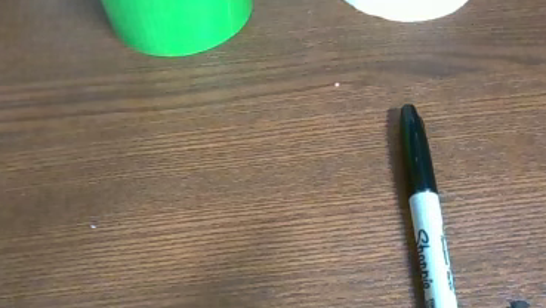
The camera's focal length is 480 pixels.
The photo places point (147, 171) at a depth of 23.3 centimeters.
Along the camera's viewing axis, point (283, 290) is 19.8 centimeters out.
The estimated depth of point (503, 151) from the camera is 23.3 centimeters.
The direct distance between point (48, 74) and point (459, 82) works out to 22.9 centimeters.
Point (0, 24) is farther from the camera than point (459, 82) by 4.0 centimeters.
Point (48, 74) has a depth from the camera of 27.2 centimeters.
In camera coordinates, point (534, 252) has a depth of 20.4 centimeters.
